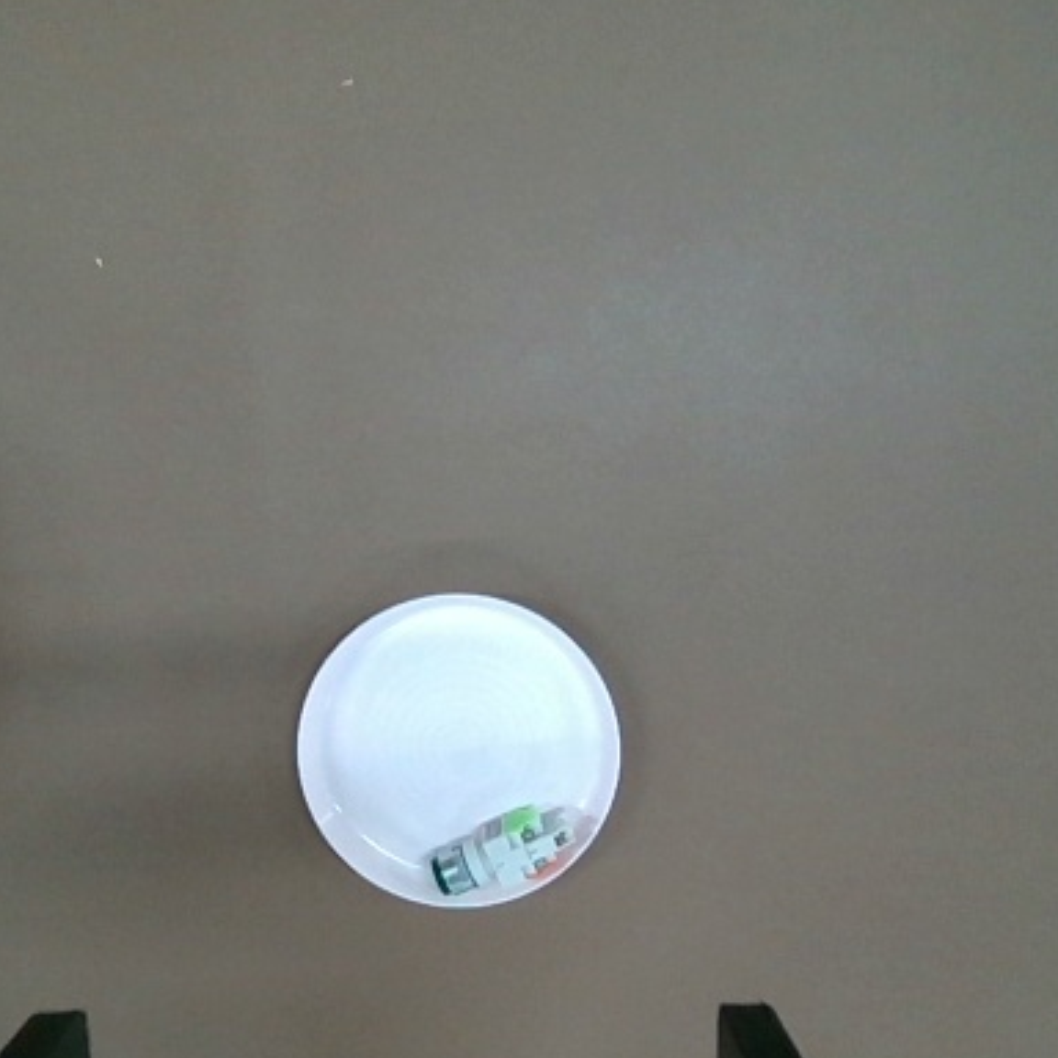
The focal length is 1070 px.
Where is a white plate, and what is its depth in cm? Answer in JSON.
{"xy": [458, 712], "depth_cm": 62.0}
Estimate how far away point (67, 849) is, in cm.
64.2
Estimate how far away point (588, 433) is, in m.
0.597
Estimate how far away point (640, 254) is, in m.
0.581
